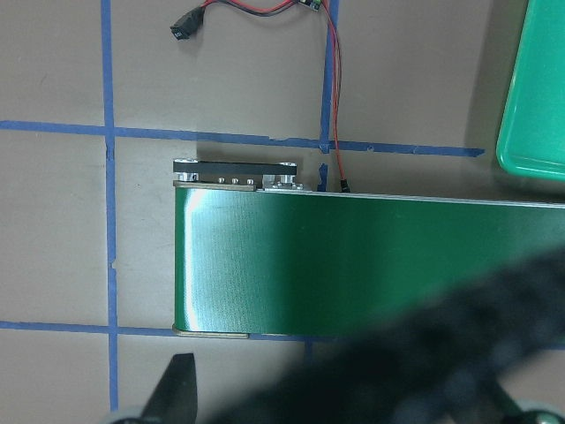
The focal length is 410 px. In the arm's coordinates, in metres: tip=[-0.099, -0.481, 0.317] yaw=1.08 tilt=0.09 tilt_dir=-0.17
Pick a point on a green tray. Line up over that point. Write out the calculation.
Green tray: at (531, 149)
Where the gripper would land: (290, 222)
Error right in the picture ≈ 0.283 m
Error up in the picture ≈ 0.066 m
Picture right, in the arm's axes = (cos(yaw), sin(yaw)) = (cos(1.08), sin(1.08)) = (0.471, 0.882)
Picture up, in the arm's axes = (-sin(yaw), cos(yaw)) = (-0.882, 0.471)
Move = error right × picture right + error up × picture up = 0.283 × (0.471, 0.882) + 0.066 × (-0.882, 0.471) = (0.075, 0.281) m
Goal = tip + move = (-0.099, -0.481) + (0.075, 0.281) = (-0.024, -0.200) m
Distance to move = √(0.075² + 0.281²) = 0.291 m
Lined up before moving (within 0.02 m)? 0.291 ≥ 0.02, so no
